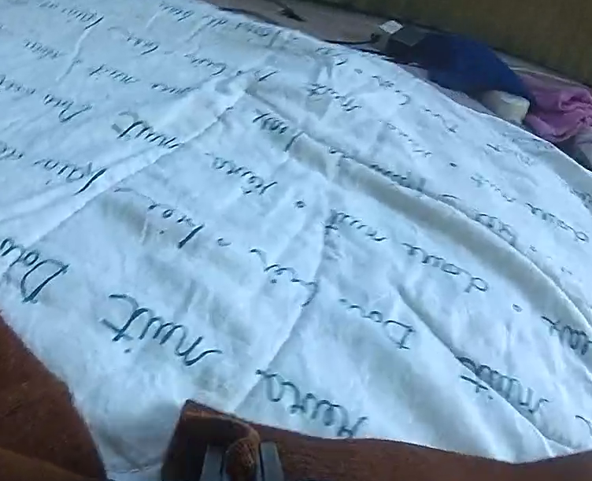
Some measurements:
What depth would a depth sensor at the camera report for point 123,409 in cm? Just the number.
17.3
Need depth of point 73,162 from the camera. Measure in cm. Just the number.
28.7
How much is the distance from point 73,162 to point 31,186 in cm? Just the number.
3.3
distance camera point 380,197
Measure in cm. Just the number.
34.3
depth from camera for point 555,199
Measure in cm. Just the number.
41.3
does point 555,397 exceed 20cm in distance from the camera
Reply YES or NO.
YES
